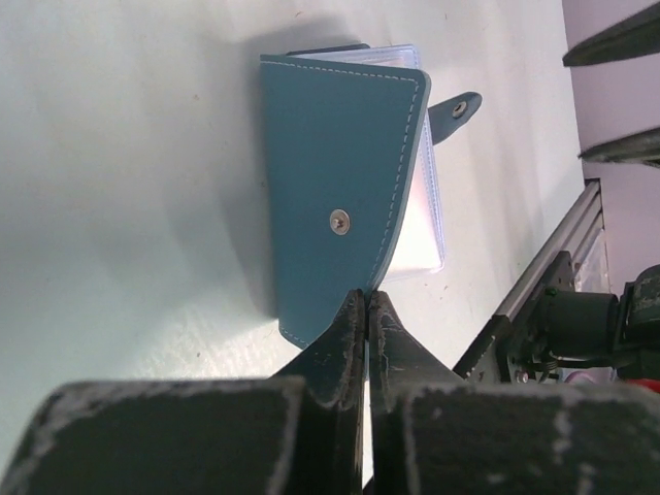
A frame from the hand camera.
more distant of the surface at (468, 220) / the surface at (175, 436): the surface at (468, 220)
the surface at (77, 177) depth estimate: 0.137 metres
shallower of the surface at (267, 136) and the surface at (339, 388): the surface at (339, 388)
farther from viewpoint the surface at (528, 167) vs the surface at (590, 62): the surface at (528, 167)
